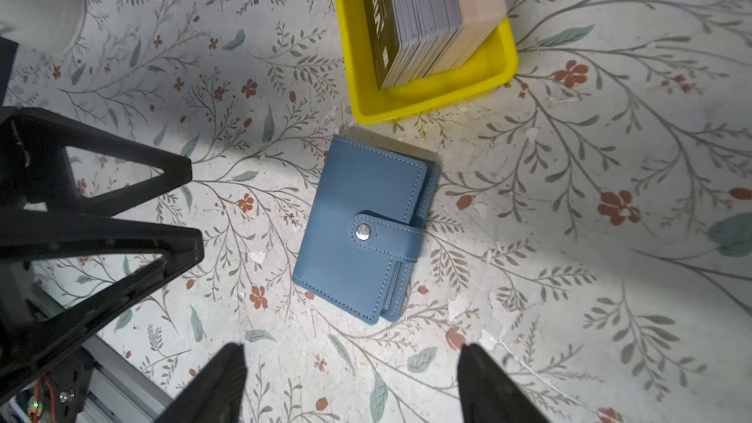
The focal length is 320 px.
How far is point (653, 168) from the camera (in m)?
0.172
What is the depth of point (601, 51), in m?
0.186
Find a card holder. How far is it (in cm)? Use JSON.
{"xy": [376, 187], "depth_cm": 22.0}
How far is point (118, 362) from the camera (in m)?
0.321
